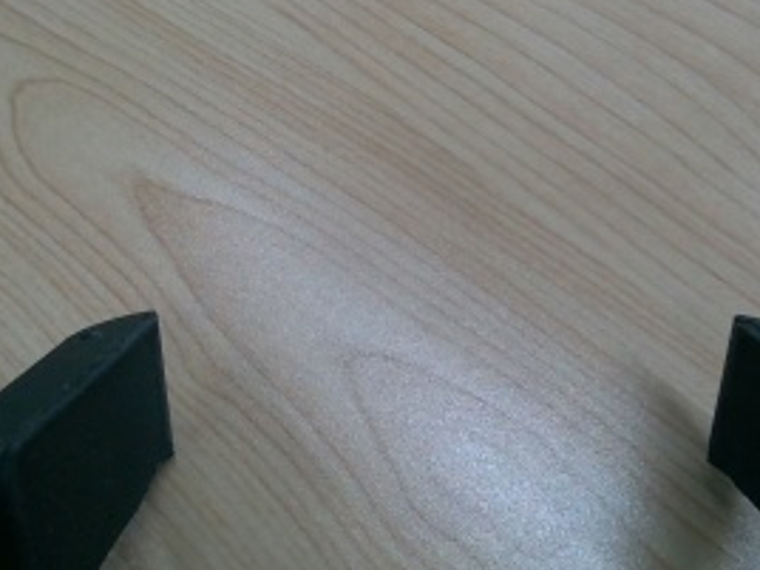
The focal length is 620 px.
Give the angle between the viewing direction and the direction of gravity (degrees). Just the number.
31
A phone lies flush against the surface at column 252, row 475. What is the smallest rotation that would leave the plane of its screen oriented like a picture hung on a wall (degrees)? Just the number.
90
